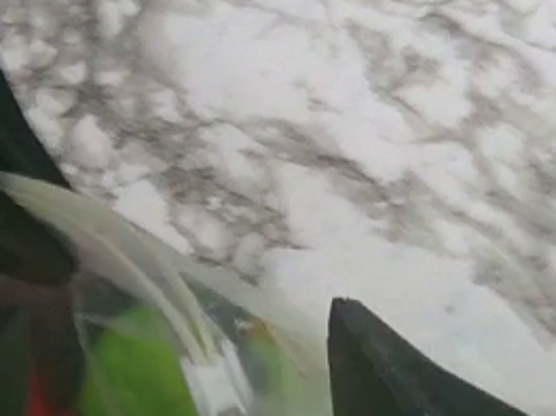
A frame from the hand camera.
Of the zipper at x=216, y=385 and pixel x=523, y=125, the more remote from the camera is pixel x=523, y=125.
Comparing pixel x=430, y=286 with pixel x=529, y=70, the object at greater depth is pixel x=529, y=70.
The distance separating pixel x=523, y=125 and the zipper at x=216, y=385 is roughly 363 millimeters.
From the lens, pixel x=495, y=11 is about 508 millimeters away.
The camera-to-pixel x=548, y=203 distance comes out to 430 millimeters.
